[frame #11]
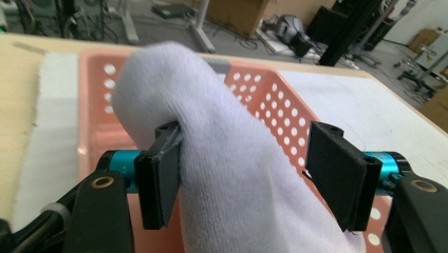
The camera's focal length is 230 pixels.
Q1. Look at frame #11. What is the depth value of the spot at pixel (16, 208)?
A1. I'd estimate 17.2 centimeters.

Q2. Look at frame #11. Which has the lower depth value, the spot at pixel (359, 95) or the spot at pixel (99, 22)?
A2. That would be the spot at pixel (359, 95).

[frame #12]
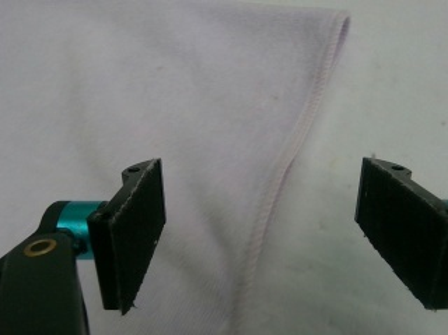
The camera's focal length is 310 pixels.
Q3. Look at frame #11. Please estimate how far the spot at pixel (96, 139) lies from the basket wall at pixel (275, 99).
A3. approx 20.5 centimeters

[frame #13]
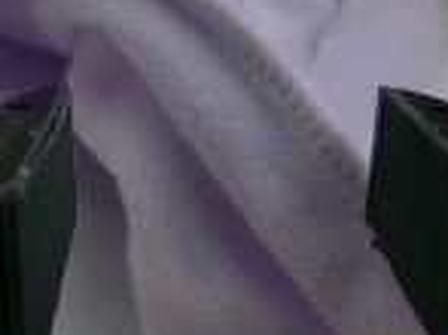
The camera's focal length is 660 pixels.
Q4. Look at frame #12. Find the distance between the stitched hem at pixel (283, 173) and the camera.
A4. Around 13.6 centimeters.

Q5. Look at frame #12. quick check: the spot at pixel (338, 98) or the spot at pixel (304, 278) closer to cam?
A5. The spot at pixel (304, 278) is nearer.

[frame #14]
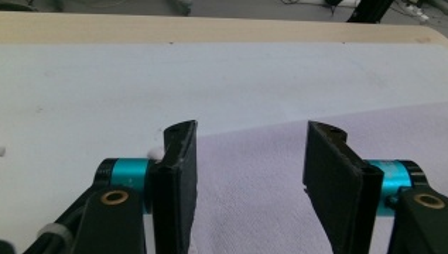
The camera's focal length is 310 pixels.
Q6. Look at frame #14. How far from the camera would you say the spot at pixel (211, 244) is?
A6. I'd estimate 15.3 centimeters.

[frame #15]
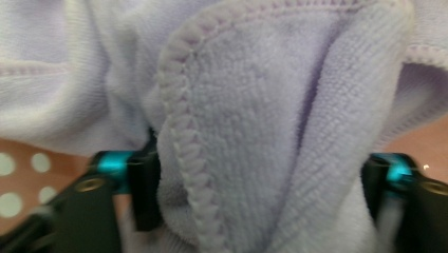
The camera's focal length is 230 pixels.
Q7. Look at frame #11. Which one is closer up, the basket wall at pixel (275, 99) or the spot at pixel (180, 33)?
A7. That would be the basket wall at pixel (275, 99).

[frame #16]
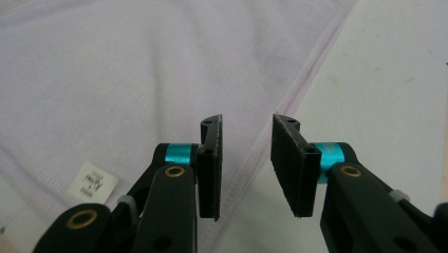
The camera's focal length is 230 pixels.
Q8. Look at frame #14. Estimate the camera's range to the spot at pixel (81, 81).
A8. 20.3 centimeters, roughly.

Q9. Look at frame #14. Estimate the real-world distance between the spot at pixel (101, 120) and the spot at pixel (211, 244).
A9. Just about 9.9 centimeters.

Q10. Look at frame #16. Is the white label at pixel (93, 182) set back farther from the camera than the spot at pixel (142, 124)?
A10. no

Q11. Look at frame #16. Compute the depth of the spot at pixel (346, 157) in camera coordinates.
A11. The depth is 7.6 centimeters.

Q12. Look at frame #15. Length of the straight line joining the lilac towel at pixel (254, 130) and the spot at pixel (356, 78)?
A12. Around 2.9 centimeters, point to point.

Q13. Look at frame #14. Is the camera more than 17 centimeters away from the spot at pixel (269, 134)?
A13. yes

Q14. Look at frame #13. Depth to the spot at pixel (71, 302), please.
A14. 15.0 centimeters, roughly.

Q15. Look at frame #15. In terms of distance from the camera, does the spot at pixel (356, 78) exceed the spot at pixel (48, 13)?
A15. no

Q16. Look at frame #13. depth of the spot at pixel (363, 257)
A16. 10.4 centimeters or so.

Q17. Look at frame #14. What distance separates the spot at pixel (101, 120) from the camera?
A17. The camera is 18.6 centimeters from the spot at pixel (101, 120).

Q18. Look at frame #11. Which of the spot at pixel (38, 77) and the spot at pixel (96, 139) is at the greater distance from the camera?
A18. The spot at pixel (38, 77), it's more distant.

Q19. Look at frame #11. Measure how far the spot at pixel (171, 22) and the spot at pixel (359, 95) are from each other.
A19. Roughly 185.5 centimeters in a straight line.

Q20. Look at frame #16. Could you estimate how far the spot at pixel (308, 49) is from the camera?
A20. About 19.7 centimeters.

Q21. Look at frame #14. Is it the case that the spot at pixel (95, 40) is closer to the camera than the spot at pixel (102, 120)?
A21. no

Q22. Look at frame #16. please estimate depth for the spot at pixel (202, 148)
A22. Estimated at 7.6 centimeters.

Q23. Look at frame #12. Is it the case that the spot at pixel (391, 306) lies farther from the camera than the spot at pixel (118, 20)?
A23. no

